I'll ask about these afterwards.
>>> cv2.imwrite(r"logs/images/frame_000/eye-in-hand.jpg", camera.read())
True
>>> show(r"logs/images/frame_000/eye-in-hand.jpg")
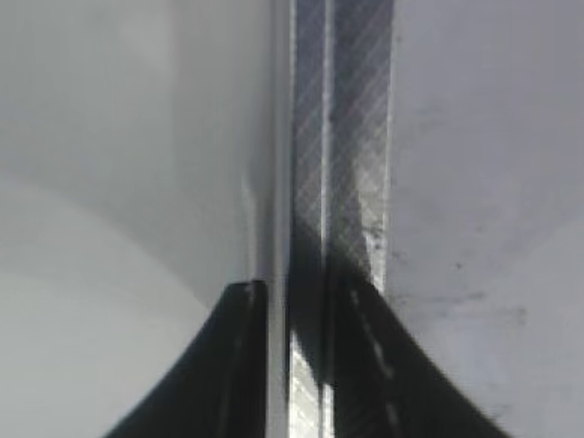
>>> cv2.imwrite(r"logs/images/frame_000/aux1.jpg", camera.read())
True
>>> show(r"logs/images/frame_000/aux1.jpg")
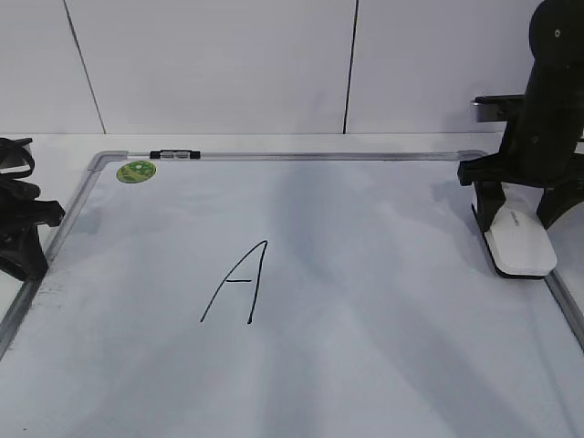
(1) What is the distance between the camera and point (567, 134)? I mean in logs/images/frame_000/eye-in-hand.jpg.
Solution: around 120 mm
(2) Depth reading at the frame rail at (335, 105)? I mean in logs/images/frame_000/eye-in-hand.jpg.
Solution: around 111 mm
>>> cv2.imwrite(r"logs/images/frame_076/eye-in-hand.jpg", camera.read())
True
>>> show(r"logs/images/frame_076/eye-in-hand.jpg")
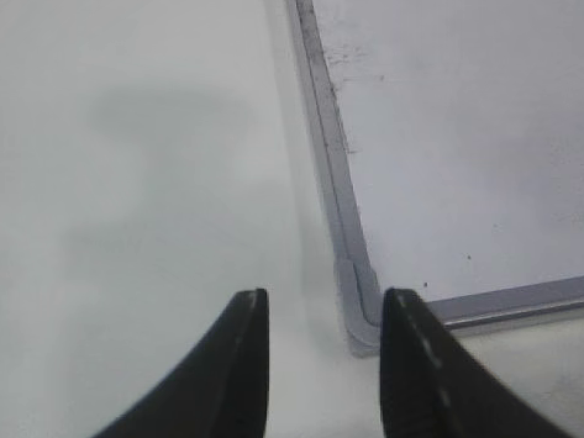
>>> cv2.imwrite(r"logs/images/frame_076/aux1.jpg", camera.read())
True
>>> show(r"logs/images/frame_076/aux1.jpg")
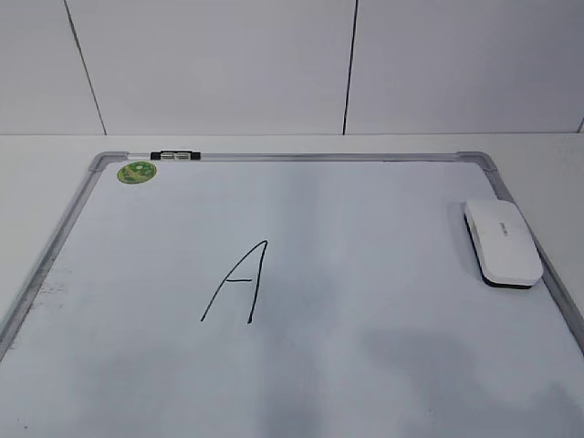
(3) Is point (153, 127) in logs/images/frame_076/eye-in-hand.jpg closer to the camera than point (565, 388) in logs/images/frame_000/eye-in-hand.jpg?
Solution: no
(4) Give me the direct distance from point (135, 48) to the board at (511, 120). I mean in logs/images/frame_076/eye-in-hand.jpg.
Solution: around 252 mm
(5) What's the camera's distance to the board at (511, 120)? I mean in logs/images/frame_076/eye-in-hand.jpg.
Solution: around 354 mm
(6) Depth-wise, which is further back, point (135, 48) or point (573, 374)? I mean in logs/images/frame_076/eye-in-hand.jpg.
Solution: point (135, 48)
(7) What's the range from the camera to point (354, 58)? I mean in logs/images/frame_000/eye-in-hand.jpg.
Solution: around 109 mm
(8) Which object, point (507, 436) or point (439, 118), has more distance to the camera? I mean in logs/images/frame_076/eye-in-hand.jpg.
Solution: point (439, 118)
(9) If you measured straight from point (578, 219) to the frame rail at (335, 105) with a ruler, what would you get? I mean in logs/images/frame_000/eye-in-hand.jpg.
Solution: around 47 mm
